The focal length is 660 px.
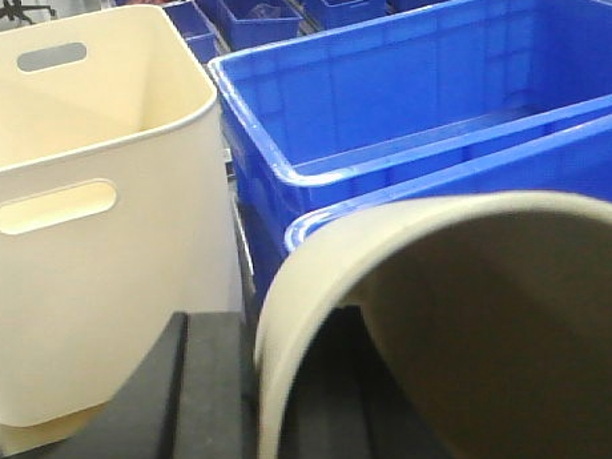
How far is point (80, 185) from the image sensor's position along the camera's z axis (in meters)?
0.41

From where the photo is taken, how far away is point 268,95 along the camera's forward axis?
734mm

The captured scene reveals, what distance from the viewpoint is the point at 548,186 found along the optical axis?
0.48 metres

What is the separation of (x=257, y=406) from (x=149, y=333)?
425 millimetres

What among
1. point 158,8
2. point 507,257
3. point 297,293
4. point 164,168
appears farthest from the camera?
point 158,8

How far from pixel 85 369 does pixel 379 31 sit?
18.97 inches

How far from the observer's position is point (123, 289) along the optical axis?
467mm

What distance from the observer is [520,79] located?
0.83m

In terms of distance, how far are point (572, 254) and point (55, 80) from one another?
67.2cm

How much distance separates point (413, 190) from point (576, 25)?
43.2cm

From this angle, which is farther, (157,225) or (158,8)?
(158,8)

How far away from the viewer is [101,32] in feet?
2.24

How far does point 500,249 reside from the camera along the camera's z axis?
0.15m

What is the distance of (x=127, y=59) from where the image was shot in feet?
2.29

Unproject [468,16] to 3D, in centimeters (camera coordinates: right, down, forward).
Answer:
(19.0, -24.9, 77.0)

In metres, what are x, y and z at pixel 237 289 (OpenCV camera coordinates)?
(-0.055, 0.048, 0.525)

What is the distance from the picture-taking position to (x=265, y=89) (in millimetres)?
729

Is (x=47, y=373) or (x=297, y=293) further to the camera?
(x=47, y=373)

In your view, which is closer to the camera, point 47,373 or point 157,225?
point 157,225

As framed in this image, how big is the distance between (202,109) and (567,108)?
0.28 meters

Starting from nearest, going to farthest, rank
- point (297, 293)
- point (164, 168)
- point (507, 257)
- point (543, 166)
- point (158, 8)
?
point (297, 293) → point (507, 257) → point (164, 168) → point (543, 166) → point (158, 8)

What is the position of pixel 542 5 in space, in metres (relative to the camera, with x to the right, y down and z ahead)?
(0.277, -0.263, 0.779)

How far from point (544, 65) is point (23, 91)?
1.984 feet
